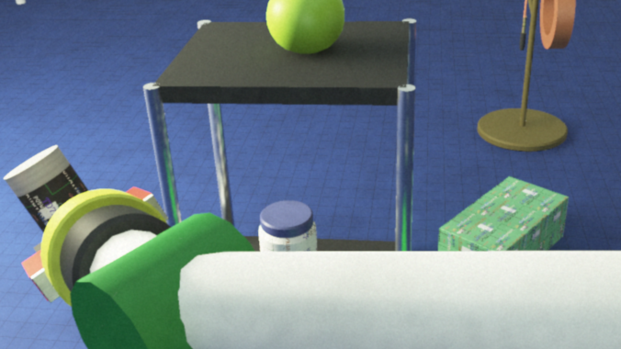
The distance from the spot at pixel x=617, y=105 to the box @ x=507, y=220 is 22.9 in.
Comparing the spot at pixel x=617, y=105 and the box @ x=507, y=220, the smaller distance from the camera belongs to the box @ x=507, y=220.
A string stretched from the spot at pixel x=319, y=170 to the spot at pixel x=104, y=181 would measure 14.1 in.
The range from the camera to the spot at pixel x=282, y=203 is 33.4 in.
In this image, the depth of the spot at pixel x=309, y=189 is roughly 45.2 in.
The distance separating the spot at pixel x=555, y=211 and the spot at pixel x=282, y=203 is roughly 14.6 in.
